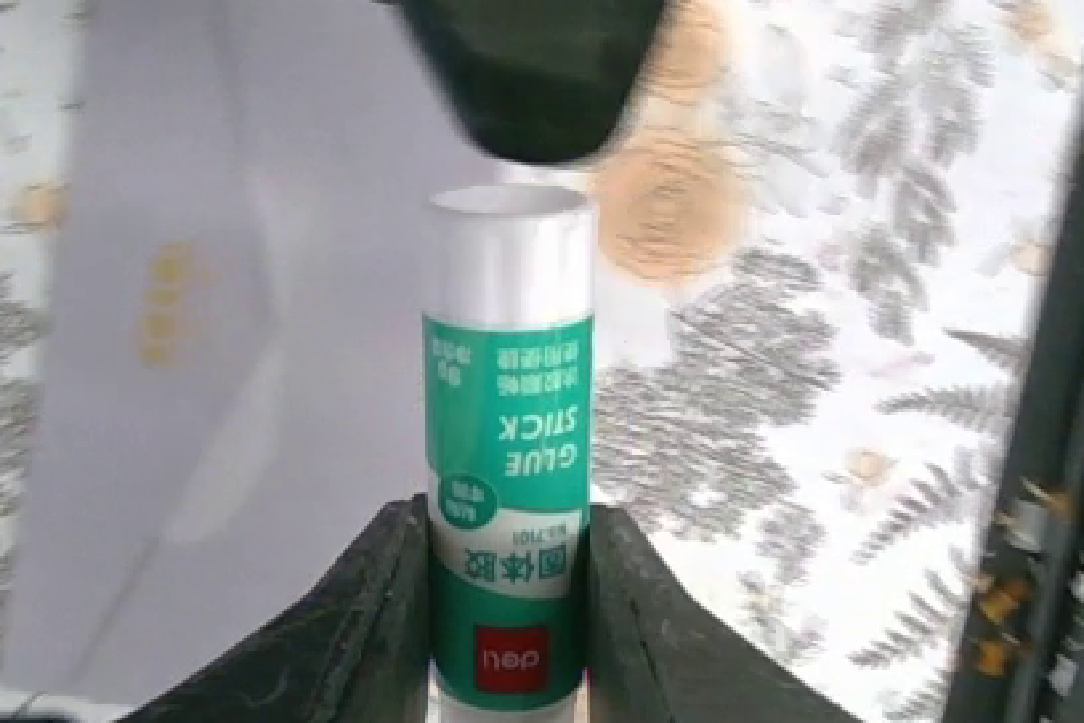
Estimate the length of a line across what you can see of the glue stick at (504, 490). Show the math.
Actual size ≈ 1.8 cm
Endpoints: (429, 490), (588, 490)
Apparent size = 588 − 429 = 159 px
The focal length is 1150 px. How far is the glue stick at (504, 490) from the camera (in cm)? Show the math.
Depth = focal length × actual size / apparent size = 1150 × 1.8 / 159 = 13.0 cm
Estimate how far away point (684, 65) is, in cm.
30.3
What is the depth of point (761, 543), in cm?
31.7
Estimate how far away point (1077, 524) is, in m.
0.328
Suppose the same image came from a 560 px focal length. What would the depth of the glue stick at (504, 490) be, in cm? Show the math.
Depth = focal length × actual size / apparent size = 560 × 1.8 / 159 = 6.3 cm
